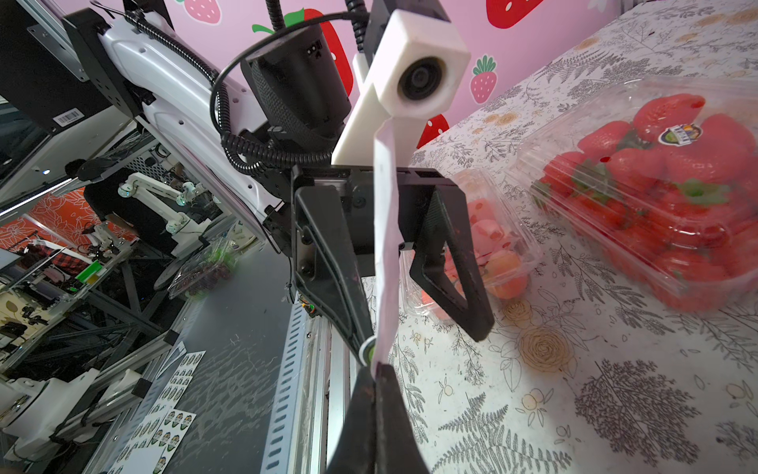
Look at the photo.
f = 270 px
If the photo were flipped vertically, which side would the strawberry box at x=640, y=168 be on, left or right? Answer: Right.
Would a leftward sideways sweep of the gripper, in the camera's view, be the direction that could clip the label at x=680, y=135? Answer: No.
